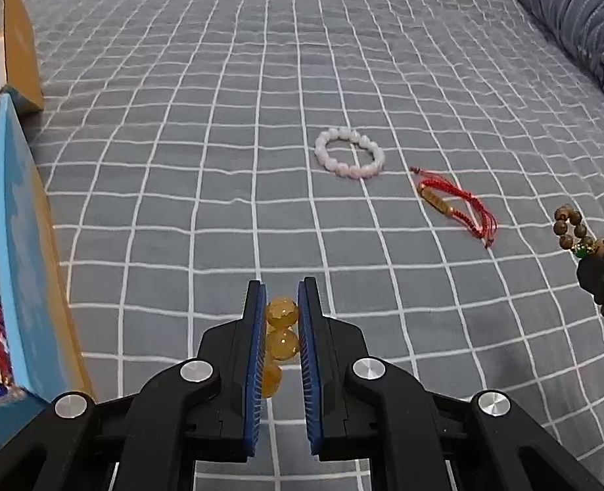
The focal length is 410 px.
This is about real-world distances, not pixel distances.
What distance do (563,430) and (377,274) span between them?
0.194 meters

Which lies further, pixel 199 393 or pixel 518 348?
pixel 518 348

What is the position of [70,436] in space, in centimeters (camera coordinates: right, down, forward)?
(-3.8, 3.4, 5.5)

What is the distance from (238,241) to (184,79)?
0.883 ft

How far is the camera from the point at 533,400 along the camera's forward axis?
24.7cm

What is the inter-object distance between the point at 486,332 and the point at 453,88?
380mm

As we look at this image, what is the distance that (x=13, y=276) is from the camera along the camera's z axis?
15.1 centimetres

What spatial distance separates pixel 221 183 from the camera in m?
0.347

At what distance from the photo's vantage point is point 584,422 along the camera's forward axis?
0.766ft

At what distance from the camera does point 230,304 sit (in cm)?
27.6

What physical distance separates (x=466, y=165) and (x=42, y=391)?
41.0cm

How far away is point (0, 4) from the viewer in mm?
620

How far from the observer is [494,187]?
378 mm

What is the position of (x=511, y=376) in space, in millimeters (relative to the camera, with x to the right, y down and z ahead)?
(153, 99, 258)

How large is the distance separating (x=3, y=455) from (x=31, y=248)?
7.59 inches

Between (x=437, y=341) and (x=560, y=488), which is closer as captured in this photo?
(x=560, y=488)

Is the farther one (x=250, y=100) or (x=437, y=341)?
(x=250, y=100)

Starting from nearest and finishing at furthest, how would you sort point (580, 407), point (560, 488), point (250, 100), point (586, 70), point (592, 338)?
point (560, 488) → point (580, 407) → point (592, 338) → point (250, 100) → point (586, 70)

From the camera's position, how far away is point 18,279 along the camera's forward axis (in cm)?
15.6

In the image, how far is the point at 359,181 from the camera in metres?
0.365

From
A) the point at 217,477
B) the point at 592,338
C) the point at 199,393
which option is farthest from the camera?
the point at 592,338

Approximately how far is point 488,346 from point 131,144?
0.365m

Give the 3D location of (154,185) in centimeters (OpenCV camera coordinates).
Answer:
(-12.9, -5.1, 33.4)
